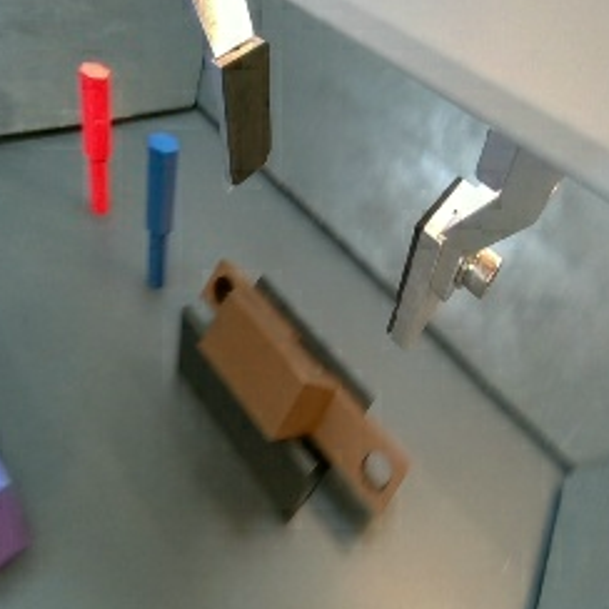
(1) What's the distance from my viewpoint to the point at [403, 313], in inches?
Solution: 4.9 in.
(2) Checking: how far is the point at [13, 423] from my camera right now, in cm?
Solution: 23.5 cm.
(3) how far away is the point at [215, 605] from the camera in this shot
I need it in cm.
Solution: 21.3 cm.
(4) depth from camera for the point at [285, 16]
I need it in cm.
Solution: 53.4 cm.
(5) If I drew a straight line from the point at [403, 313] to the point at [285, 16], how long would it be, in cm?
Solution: 51.0 cm.
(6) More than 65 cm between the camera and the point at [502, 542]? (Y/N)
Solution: N.
